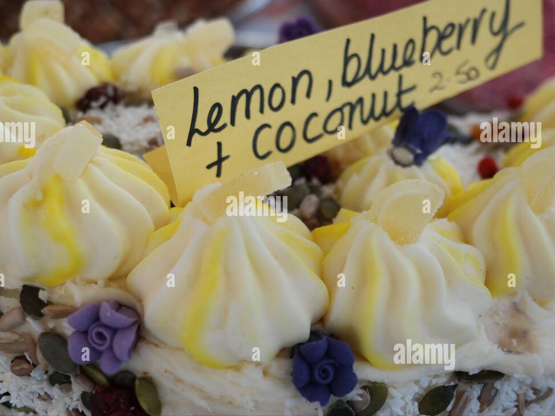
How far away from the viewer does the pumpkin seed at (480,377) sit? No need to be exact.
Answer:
24 centimetres
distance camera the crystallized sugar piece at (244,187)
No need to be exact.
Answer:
23 centimetres
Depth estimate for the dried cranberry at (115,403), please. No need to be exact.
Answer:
23 centimetres
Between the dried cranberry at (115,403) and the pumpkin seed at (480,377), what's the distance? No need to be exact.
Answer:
8 centimetres
